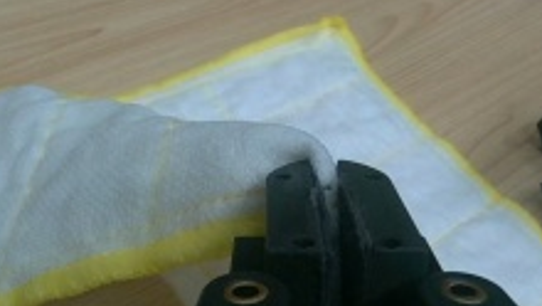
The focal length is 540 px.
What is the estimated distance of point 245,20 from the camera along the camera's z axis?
30.5cm

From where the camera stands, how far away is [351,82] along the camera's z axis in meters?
0.279

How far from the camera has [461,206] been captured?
24.6 centimetres

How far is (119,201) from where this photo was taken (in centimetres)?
14.9

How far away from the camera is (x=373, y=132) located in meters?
0.262

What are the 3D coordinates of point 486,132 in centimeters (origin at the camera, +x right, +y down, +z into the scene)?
(11.6, -1.1, 28.7)

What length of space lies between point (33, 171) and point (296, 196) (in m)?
0.112

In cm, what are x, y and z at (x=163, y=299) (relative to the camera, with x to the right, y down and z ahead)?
(-3.8, 5.2, 18.8)

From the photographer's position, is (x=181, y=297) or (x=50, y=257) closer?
(x=50, y=257)

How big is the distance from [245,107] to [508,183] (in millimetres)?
136

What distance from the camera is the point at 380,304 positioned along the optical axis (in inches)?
3.03

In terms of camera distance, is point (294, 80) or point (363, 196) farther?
point (294, 80)

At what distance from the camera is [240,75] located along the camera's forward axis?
26.7 centimetres

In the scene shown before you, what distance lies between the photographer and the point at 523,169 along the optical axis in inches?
10.78

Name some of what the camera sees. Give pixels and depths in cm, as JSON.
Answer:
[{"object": "cloth", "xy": [121, 188], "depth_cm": 15.0}]

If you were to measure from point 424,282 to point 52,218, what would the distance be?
0.393 ft

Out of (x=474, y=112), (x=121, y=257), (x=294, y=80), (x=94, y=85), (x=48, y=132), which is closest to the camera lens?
(x=121, y=257)

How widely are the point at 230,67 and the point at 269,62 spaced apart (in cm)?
2.1
